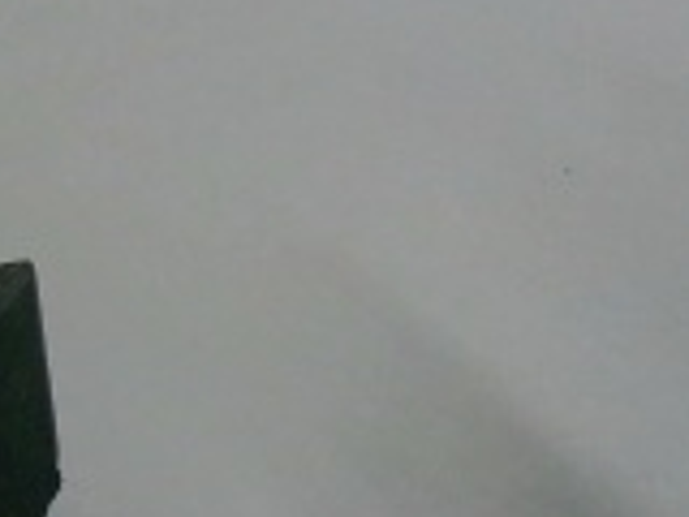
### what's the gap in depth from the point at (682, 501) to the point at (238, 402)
0.026 metres

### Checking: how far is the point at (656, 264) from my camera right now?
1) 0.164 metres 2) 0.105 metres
1) 0.164 metres

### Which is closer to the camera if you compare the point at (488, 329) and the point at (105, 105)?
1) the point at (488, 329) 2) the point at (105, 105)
1) the point at (488, 329)

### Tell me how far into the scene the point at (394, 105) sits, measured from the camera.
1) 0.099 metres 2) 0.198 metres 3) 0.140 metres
2) 0.198 metres

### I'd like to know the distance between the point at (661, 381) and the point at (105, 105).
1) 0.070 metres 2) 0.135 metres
2) 0.135 metres

